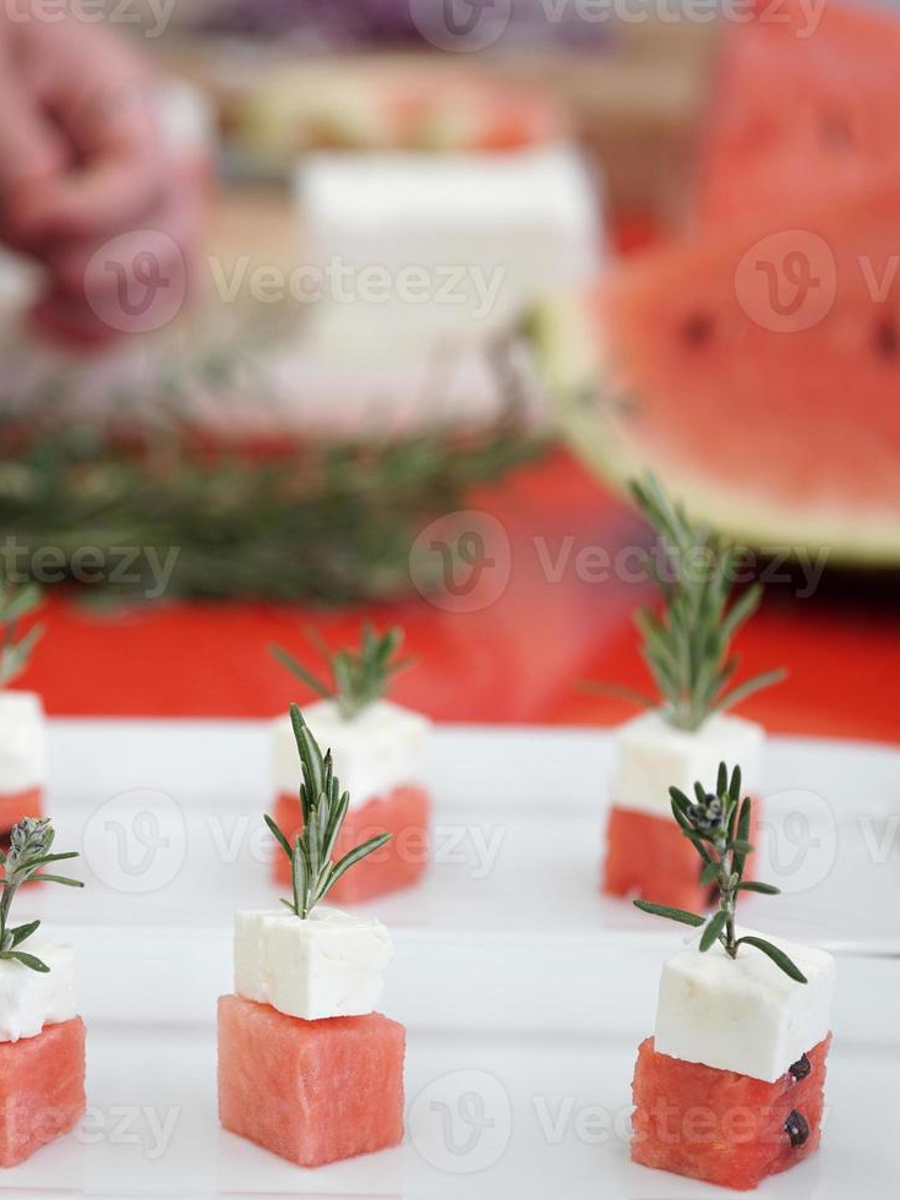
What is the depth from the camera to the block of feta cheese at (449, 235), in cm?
108.9
